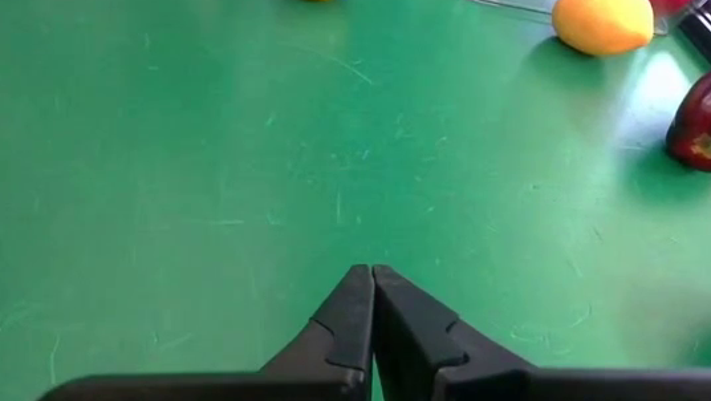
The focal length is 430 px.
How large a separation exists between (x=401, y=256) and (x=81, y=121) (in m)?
0.193

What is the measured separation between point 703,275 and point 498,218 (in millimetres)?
131

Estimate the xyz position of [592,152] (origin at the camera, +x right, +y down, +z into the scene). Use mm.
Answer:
(168, -34, 310)

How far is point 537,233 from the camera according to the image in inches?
10.08

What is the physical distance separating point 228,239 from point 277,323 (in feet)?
0.162

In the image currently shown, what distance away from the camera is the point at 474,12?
0.393 m

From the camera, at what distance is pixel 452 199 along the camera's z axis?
0.845ft

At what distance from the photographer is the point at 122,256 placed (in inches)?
7.66

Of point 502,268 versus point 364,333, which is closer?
point 364,333

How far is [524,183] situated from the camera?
277 millimetres

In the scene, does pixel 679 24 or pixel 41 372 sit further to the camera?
pixel 679 24

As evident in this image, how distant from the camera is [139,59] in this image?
0.272 meters

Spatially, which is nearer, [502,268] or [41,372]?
[41,372]

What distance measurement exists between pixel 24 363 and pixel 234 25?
0.247 metres

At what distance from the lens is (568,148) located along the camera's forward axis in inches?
12.09

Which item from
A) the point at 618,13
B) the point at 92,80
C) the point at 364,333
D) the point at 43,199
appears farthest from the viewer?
the point at 618,13

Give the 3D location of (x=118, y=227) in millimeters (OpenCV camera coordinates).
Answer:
(-115, 13, 202)

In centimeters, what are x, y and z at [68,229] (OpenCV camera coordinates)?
(-13.7, 1.4, 19.7)

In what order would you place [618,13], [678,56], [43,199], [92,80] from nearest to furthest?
[43,199]
[92,80]
[618,13]
[678,56]

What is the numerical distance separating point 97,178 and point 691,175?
15.39 inches

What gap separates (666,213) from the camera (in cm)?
28.9

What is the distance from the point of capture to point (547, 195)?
0.276 metres

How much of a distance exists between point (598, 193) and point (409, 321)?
26.2cm
